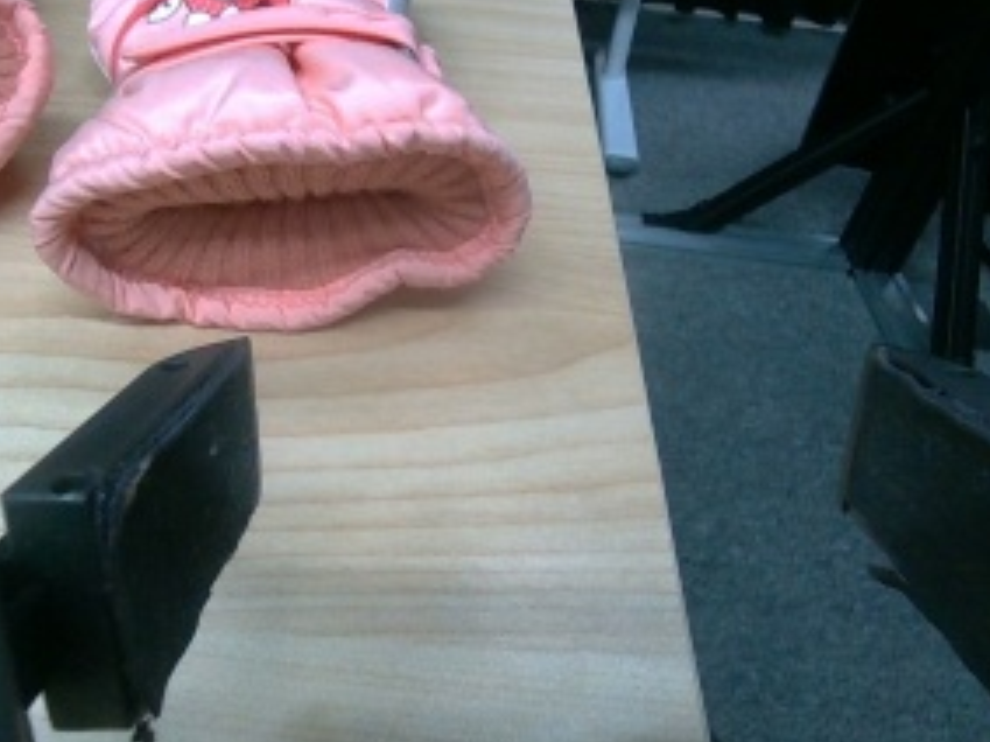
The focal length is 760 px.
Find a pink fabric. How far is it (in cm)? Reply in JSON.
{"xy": [281, 183], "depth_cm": 14.6}
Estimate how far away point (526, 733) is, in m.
0.117
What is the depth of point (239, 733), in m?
0.113
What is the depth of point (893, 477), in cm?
8.5
